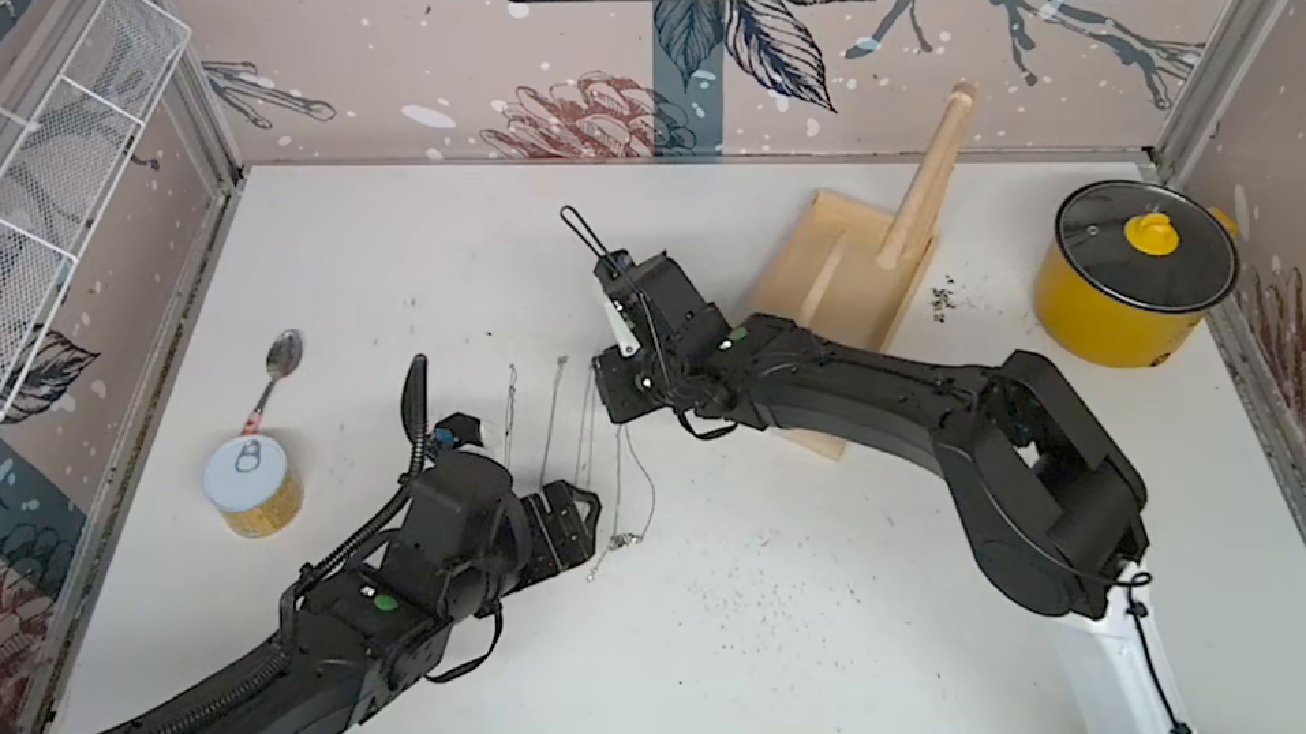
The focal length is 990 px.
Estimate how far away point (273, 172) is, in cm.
124.9
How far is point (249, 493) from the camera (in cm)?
89.8
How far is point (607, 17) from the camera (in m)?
1.127
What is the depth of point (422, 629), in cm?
63.3
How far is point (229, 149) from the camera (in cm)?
124.5
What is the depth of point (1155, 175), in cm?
125.1
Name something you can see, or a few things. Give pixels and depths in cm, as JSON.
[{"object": "yellow pot with black lid", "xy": [1133, 268], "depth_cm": 97.1}, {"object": "yellow can with white lid", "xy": [247, 479], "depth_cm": 90.7}, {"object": "metal spoon", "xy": [284, 352], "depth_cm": 103.6}]
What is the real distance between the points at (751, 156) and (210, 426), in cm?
70.2
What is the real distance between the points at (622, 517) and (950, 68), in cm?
65.2
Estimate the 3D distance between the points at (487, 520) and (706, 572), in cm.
29.5
